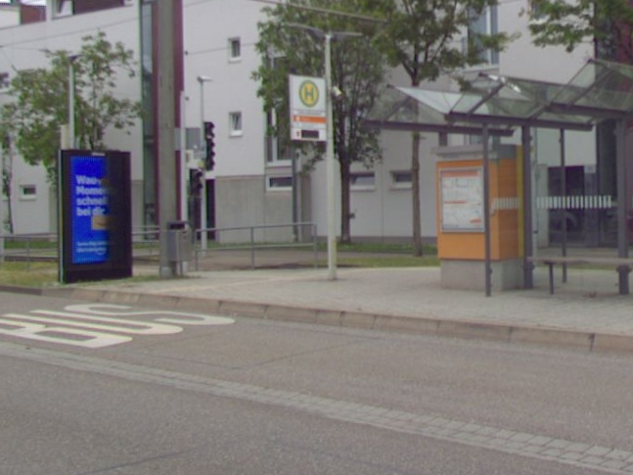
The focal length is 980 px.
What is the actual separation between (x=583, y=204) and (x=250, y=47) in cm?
2511

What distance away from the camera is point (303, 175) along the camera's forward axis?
31.5 metres

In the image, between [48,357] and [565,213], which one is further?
[565,213]

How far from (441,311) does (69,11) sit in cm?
3607

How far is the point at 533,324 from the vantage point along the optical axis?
33.4 feet

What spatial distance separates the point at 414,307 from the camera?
40.0 feet

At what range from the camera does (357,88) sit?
111ft

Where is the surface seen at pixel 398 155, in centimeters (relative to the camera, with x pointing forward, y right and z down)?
(3288, 281, -271)

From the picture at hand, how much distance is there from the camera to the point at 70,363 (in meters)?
10.7

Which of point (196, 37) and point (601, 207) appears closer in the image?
point (601, 207)

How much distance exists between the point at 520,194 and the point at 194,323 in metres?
4.81

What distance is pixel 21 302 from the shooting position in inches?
676

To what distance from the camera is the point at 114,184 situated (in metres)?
18.7

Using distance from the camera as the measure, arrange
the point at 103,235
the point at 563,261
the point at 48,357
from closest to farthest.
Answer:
the point at 48,357 < the point at 563,261 < the point at 103,235

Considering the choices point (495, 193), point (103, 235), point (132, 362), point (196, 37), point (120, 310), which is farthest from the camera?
point (196, 37)

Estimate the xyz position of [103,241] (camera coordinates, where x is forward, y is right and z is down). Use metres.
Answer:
(18.77, -3.90, 0.06)

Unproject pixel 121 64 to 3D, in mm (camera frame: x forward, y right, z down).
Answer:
(40479, -7782, -6852)

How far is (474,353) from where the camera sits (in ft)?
31.4

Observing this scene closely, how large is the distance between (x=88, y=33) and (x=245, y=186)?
34.9ft

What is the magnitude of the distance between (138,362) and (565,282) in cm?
651

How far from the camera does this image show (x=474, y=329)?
10.4 m

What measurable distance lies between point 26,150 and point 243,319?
2612 centimetres

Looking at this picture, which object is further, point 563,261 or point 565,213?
point 565,213
